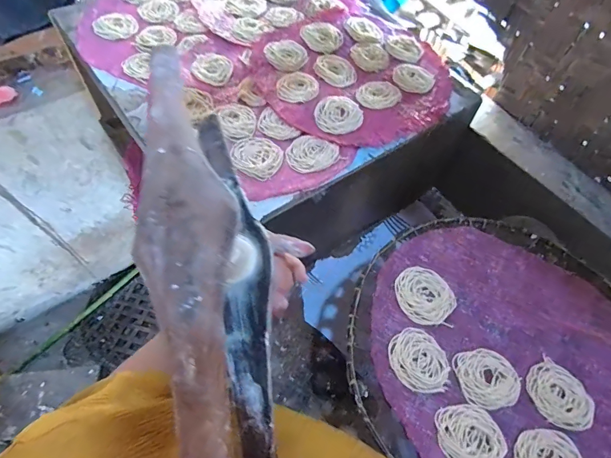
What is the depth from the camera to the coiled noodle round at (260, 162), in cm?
54.6
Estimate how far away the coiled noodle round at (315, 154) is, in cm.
56.1
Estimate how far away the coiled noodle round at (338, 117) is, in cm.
59.7
